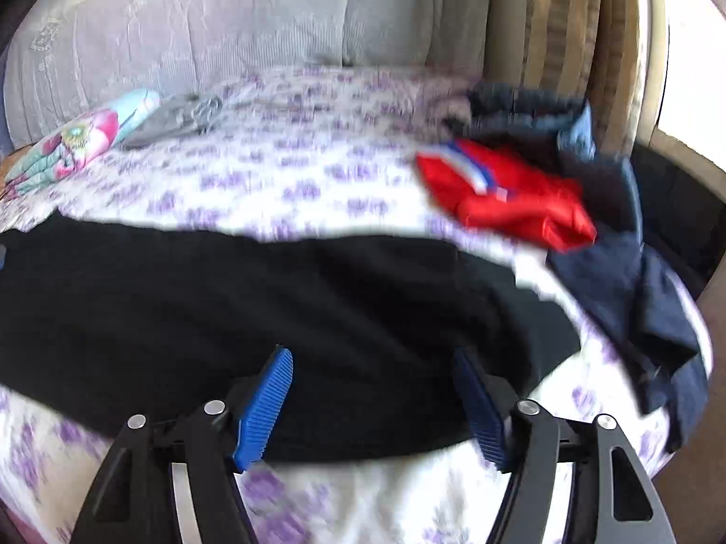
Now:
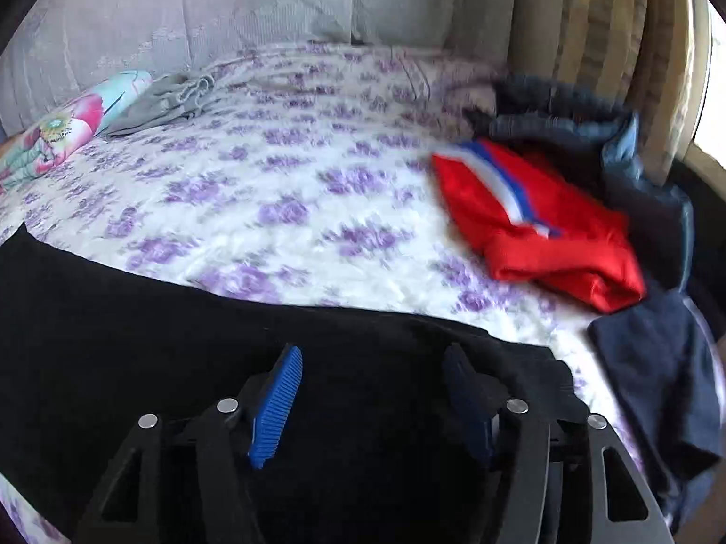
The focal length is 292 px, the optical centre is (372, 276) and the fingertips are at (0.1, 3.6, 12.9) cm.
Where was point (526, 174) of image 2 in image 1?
[492, 160]
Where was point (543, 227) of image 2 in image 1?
[502, 191]
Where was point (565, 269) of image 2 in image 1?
[521, 217]
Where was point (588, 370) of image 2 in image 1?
[549, 284]
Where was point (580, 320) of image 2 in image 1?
[539, 253]
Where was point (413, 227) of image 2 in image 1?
[402, 199]
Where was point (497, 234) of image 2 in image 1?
[466, 197]
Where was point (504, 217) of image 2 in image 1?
[472, 188]
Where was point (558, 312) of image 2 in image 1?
[519, 247]
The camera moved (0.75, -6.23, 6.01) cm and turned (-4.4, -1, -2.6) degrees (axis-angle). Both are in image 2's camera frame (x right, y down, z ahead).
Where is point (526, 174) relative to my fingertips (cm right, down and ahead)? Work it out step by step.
Same point in image 1: (492, 160)
Lens distortion: large, but it has little effect on this depth
Without the rotation = (492, 160) rotated by (4.4, 1, 2.6) degrees = (508, 138)
Shift in y = 138 - 174 = -36 px
Pixels from centre = 138 - 276 = -138 px
Depth = (focal length · move down - pixels from centre · move ahead) / shift = (292 · (-6.23) - (-138) · 6.01) / (-36) = (-1819.16 - (-829.38)) / (-36) = -989.78 / (-36) = 27.5 cm
Right of the camera ≈ 16.9 cm
Down from the camera ≈ -11.2 cm
Offset = (right, down, depth) - fingertips = (16.9, -11.2, 27.5) - (0.1, 3.6, 12.9) = (16.8, -14.8, 14.6) cm
Between the fingers? no
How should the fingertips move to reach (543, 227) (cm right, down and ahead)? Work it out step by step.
Same point in image 1: (502, 191)
Lens distortion: too large to triangulate
Depth by eye ≈ 20.5 cm
Right of the camera ≈ 13.8 cm
Down from the camera ≈ -4.0 cm
Offset = (right, down, depth) - fingertips = (13.8, -4.0, 20.5) - (0.1, 3.6, 12.9) = (13.7, -7.6, 7.6) cm
Between the fingers? no
